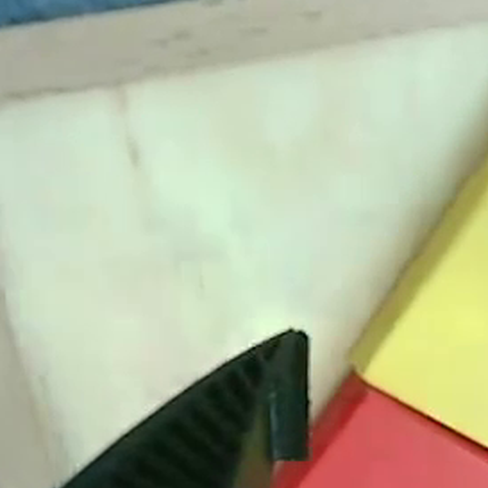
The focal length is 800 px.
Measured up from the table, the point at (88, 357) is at 0.0cm.
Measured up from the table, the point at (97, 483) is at 4.0cm.
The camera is 12.2cm above the table.
